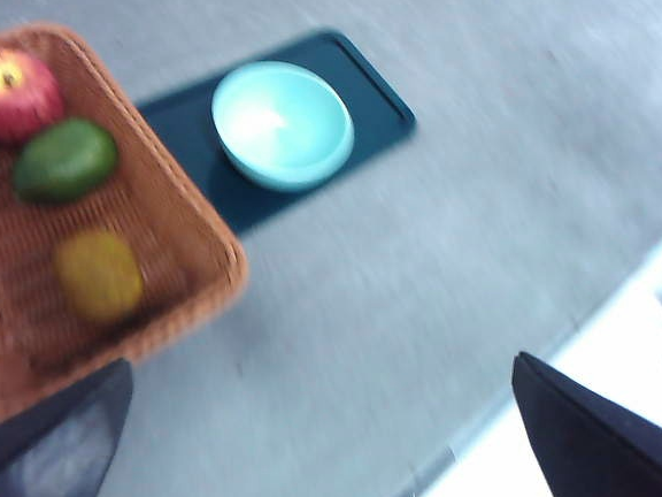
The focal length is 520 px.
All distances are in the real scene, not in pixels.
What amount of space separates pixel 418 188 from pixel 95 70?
0.313 metres

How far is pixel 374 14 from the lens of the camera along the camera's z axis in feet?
2.055

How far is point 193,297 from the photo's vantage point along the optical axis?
1.335 feet

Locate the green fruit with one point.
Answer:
(63, 159)

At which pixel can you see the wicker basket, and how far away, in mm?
[195,227], 399 mm

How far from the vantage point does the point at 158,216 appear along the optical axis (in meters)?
0.426

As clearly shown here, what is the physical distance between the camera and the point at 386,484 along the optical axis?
0.404 metres

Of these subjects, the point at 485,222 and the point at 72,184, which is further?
the point at 485,222

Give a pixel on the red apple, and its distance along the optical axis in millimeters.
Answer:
[9, 92], 380 millimeters

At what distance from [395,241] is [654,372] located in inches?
10.79

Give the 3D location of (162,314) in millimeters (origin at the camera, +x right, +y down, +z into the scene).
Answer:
(-131, 52, 407)

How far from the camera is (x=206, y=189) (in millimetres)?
473

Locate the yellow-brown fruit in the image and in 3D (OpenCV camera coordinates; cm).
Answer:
(99, 275), at (-16.1, 1.9, 36.3)

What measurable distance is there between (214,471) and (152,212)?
207mm

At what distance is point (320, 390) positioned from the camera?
421mm

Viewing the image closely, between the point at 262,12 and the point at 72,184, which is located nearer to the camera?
the point at 72,184

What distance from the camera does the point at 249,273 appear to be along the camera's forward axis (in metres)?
0.450

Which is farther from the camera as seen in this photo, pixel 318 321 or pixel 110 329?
pixel 318 321

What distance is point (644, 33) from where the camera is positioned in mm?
738

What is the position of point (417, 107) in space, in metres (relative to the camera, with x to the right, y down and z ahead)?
(0.096, -0.156, 0.580)

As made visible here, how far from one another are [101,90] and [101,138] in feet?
0.149
